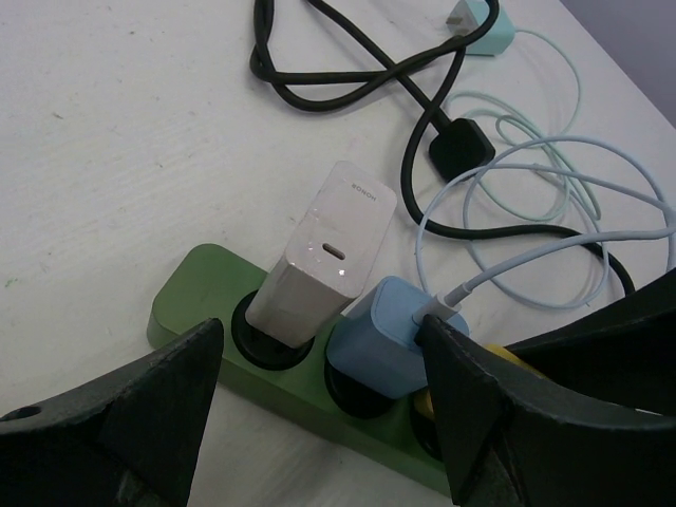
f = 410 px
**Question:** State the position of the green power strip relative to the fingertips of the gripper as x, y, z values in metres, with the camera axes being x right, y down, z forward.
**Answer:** (-0.054, -0.005, 0.023)

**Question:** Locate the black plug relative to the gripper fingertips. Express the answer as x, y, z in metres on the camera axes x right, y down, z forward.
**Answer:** (0.086, -0.097, 0.126)

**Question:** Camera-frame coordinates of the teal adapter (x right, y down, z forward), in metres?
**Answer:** (0.132, -0.187, 0.353)

